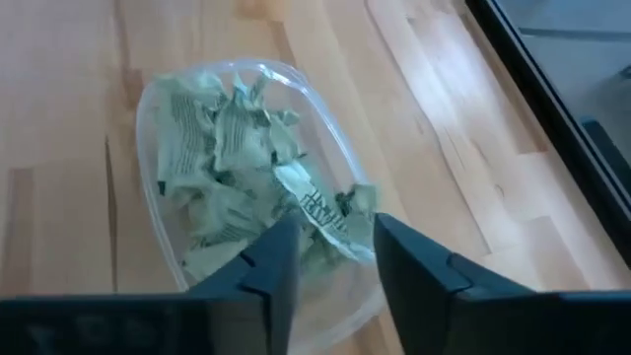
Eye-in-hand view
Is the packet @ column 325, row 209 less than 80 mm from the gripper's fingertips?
yes
